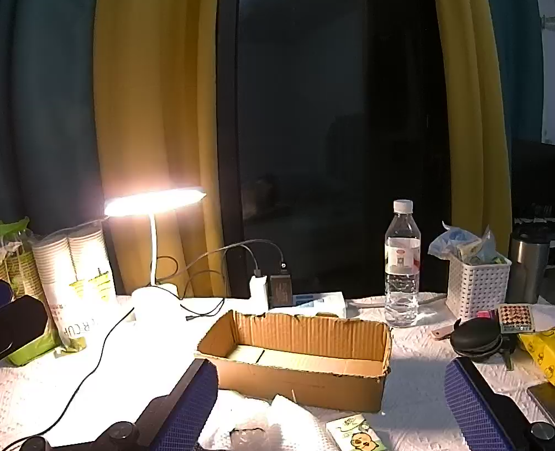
does the camera sit more than 54 in from the spot at (333,297)
Answer:
No
From this vantage point, how far off is the spot at (47,170), in inches? Round it. Number only.
Answer:
27
the depth at the spot at (72,85), in inches? Round it. Number only.
Answer:
26
